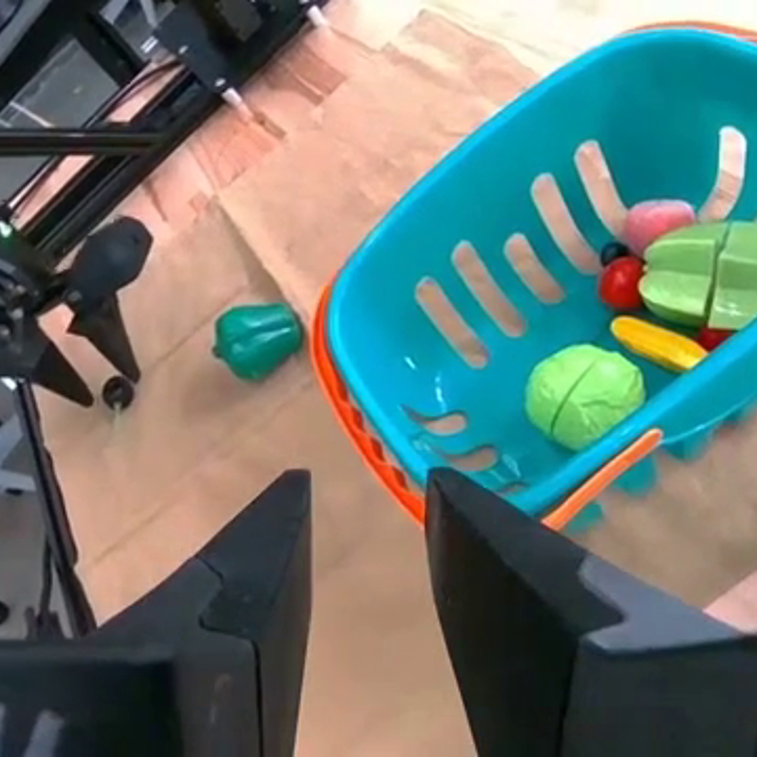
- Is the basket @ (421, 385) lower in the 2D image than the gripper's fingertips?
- no
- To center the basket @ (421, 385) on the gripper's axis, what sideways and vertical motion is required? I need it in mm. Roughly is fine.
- 48 mm to the right, 78 mm down
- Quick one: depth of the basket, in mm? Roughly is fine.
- around 371 mm
